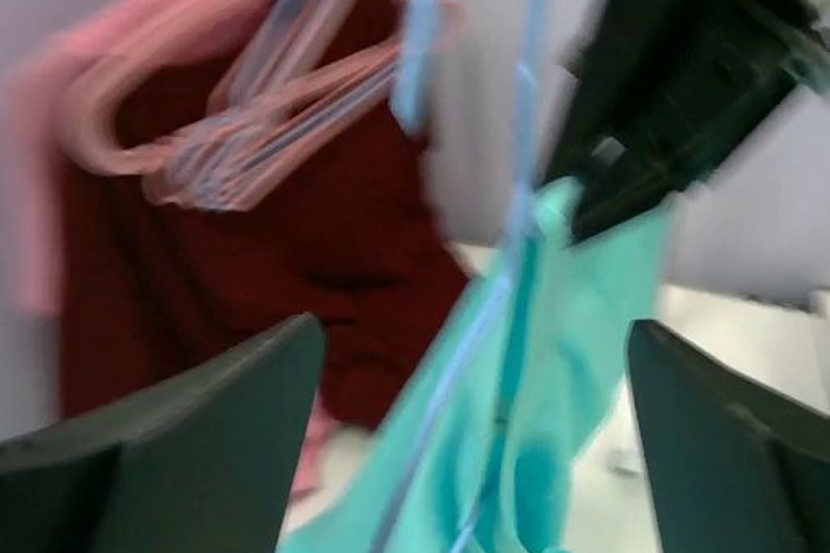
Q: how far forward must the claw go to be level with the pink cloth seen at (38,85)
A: 275 millimetres
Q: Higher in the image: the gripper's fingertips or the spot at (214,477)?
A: the gripper's fingertips
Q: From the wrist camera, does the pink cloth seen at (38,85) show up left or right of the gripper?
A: left
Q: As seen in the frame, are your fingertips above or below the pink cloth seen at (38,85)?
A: below
